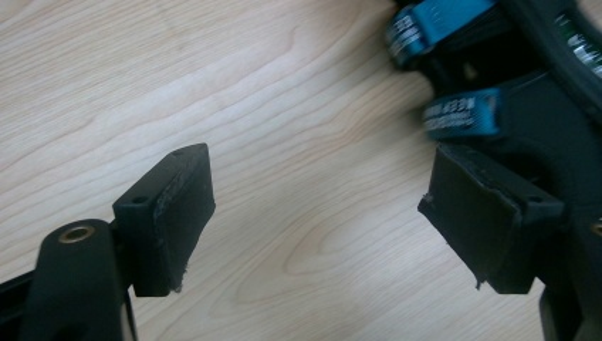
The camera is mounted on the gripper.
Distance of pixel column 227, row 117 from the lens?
Roughly 0.18 m.
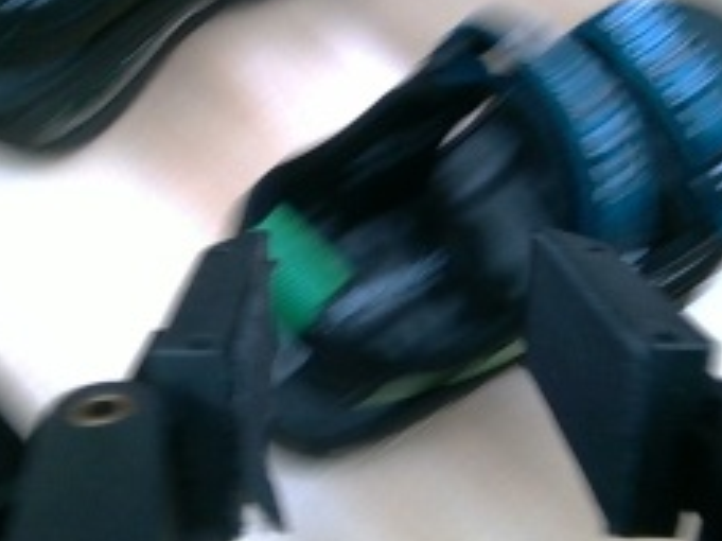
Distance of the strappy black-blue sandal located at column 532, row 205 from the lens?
Roughly 0.17 m.
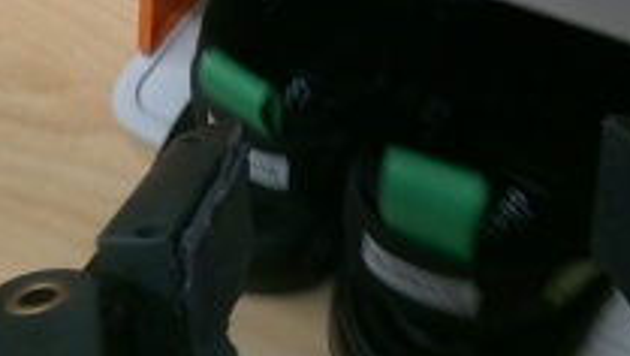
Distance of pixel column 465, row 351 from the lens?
Roughly 0.17 m.
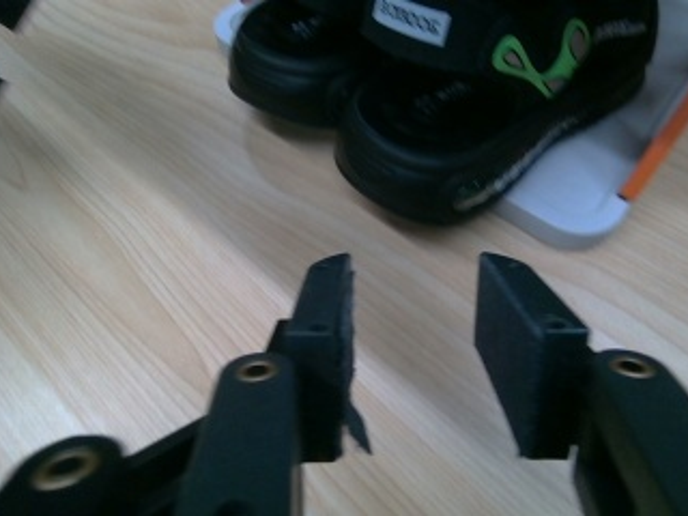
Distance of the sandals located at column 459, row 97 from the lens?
Roughly 0.18 m.
